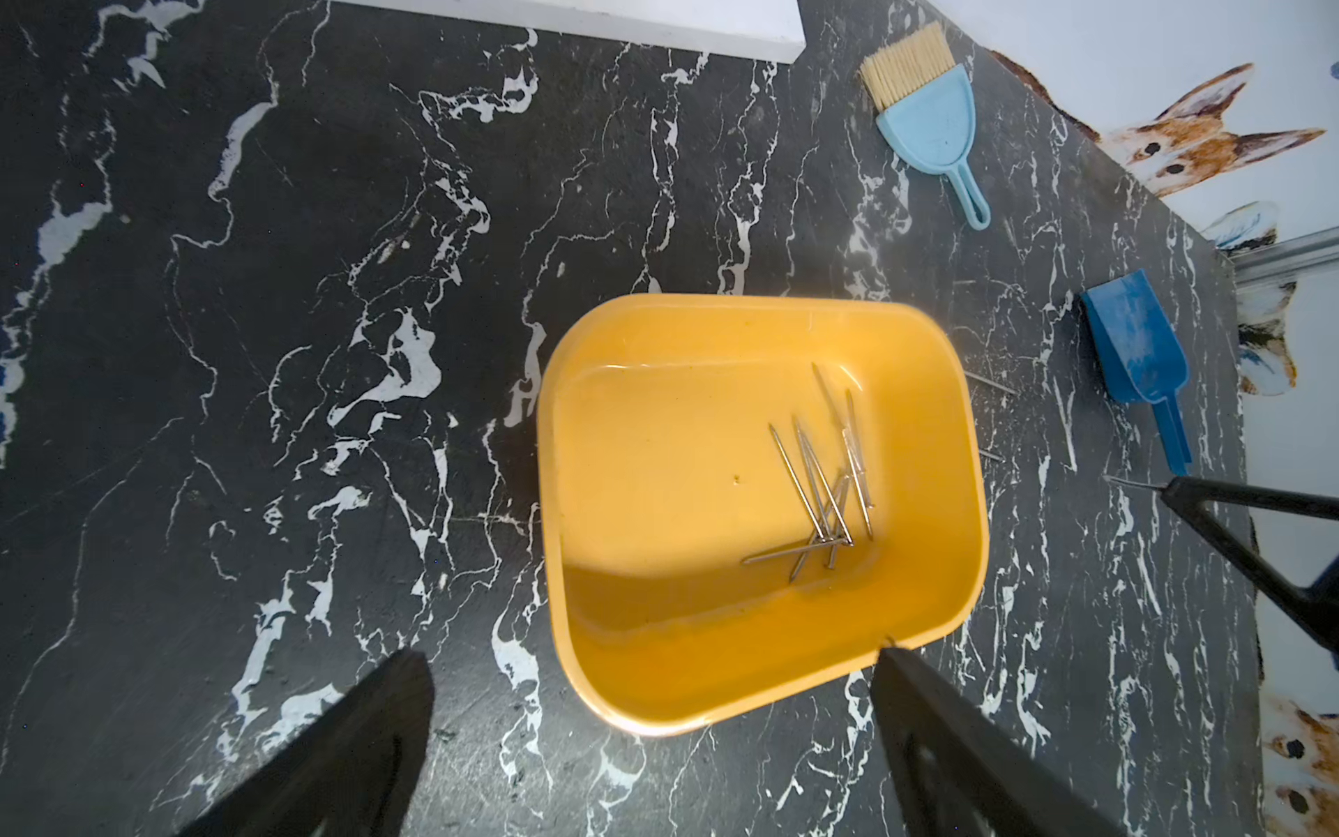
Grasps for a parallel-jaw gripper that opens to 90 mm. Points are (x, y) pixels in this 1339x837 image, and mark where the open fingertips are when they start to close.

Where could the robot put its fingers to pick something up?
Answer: [[785, 382], [787, 273]]

